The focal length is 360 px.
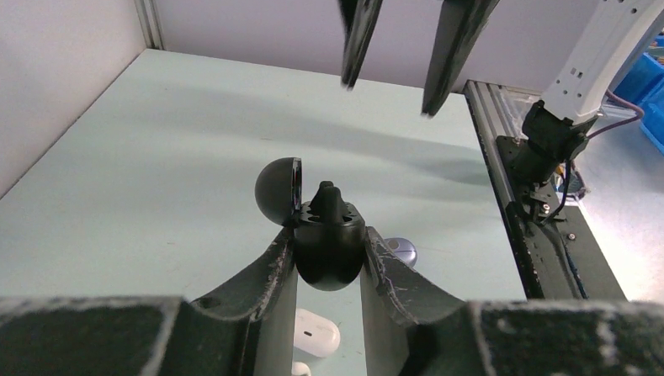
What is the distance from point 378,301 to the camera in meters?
0.076

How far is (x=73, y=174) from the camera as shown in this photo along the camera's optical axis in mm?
522

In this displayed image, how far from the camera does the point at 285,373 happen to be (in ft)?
0.314

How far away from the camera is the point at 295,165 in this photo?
142 millimetres

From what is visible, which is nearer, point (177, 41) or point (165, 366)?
point (165, 366)

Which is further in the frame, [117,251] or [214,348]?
[117,251]

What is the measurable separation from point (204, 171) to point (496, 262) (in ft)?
1.468

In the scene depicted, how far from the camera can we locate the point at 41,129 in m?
0.541

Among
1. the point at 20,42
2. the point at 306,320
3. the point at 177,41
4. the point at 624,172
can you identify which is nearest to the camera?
the point at 306,320

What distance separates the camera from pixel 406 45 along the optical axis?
0.797 metres

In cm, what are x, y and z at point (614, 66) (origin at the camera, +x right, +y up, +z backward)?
(34.5, 14.9, -43.3)

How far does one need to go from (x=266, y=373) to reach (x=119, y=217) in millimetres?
494

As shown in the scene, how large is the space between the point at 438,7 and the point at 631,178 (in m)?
0.495

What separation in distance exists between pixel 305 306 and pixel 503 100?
64.9 centimetres

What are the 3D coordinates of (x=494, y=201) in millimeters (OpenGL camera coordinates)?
(265, -22, -586)

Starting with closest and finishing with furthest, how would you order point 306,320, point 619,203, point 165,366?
point 165,366 → point 306,320 → point 619,203

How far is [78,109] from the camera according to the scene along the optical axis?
2.008 ft

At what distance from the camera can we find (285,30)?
79.1 centimetres

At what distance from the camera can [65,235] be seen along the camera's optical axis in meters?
0.454

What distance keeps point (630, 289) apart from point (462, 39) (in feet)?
1.802

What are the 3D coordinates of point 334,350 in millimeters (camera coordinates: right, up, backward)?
(3, -173, -386)

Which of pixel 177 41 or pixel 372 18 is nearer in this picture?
pixel 372 18

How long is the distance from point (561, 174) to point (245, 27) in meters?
0.697
